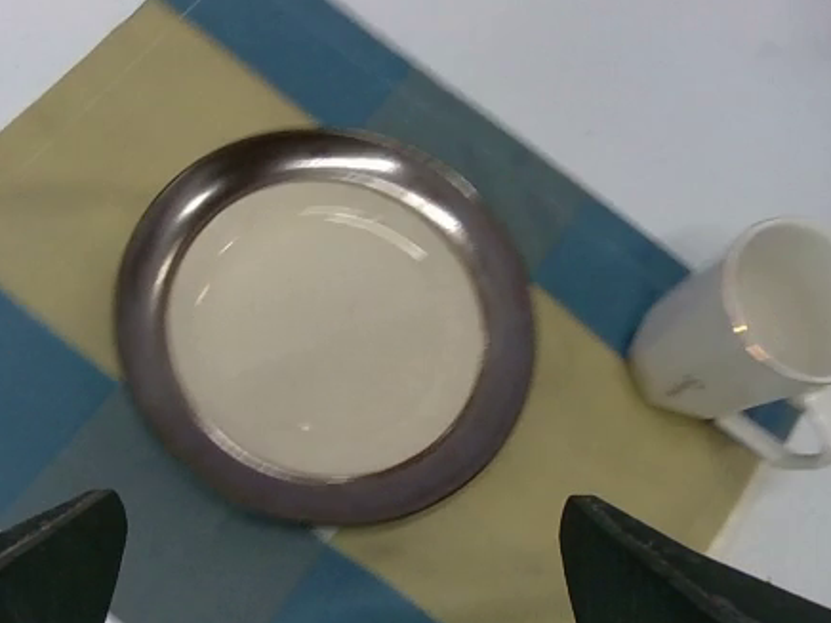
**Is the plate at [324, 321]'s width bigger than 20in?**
No.

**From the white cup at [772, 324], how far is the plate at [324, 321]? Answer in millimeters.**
The distance is about 239mm.

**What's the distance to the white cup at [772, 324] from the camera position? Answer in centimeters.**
39.2cm.

